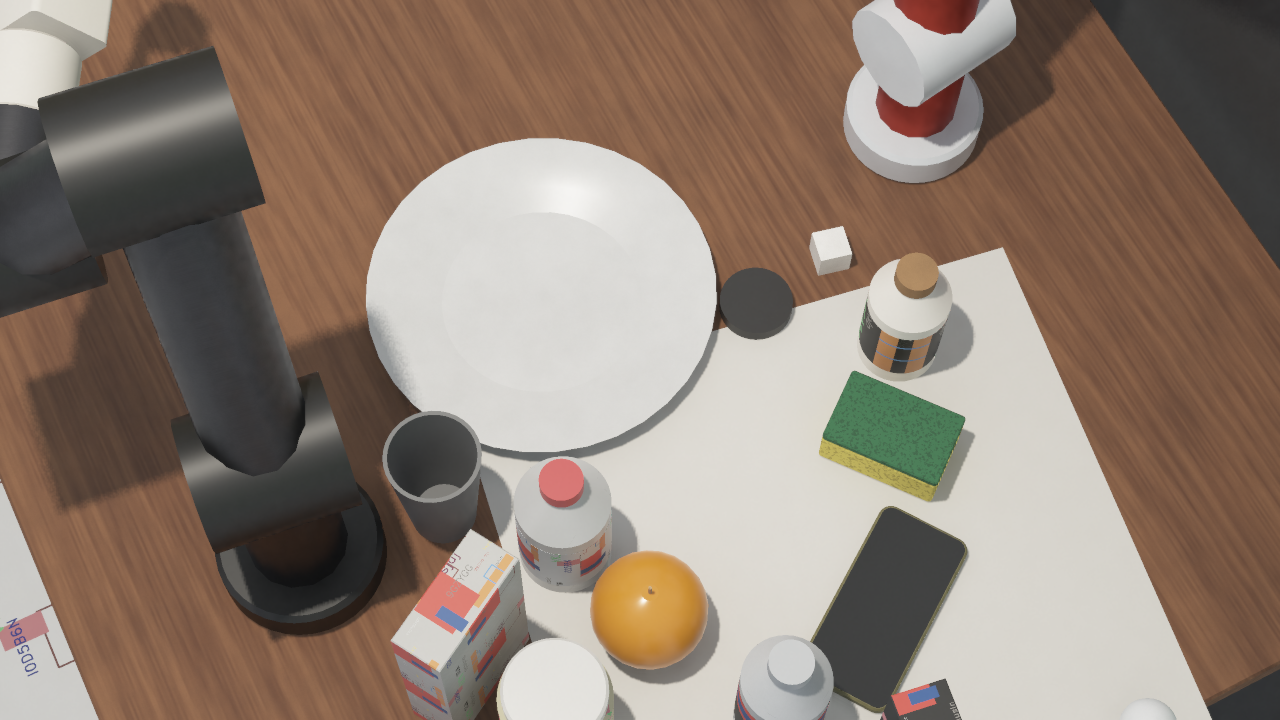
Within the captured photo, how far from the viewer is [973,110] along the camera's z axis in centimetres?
165.6

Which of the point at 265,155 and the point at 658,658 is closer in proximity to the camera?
the point at 658,658

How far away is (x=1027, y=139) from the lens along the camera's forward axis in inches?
66.37

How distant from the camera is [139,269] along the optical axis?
1.197m

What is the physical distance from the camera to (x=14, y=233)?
1201 millimetres

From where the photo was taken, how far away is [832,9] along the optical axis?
1735mm

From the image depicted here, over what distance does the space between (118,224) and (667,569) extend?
488mm

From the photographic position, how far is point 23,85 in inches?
49.86

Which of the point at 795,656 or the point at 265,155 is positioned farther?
the point at 265,155

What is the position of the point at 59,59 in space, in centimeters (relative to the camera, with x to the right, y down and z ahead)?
(-35.0, -18.1, 128.6)

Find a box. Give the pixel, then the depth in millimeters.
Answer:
(463,632), 1333 millimeters

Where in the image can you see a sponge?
(891, 435)

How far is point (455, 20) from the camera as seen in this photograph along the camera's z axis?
172.7 cm

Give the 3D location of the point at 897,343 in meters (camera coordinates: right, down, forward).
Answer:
(0.186, -0.012, 1.538)

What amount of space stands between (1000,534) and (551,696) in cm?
36.9

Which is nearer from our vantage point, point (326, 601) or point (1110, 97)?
point (326, 601)

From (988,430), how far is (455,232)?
43.1cm

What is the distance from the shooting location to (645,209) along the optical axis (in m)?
1.639

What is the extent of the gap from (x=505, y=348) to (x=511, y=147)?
6.50 inches
